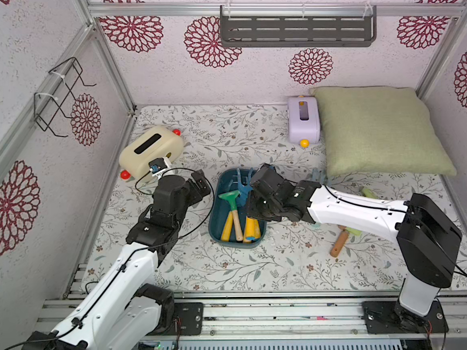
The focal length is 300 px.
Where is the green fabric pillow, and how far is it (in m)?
(366, 131), 0.985 m
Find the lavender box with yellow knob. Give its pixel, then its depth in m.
(304, 121), 1.062 m
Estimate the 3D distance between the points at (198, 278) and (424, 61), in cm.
108.4
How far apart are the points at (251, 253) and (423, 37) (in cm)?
93.7
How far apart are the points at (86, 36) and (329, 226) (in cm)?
94.7
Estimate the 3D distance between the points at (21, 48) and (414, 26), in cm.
115.4
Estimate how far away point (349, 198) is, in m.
0.56
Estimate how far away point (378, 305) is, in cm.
77.2
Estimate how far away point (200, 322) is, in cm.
75.0
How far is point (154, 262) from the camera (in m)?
0.56
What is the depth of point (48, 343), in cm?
40.3
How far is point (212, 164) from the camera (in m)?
1.06
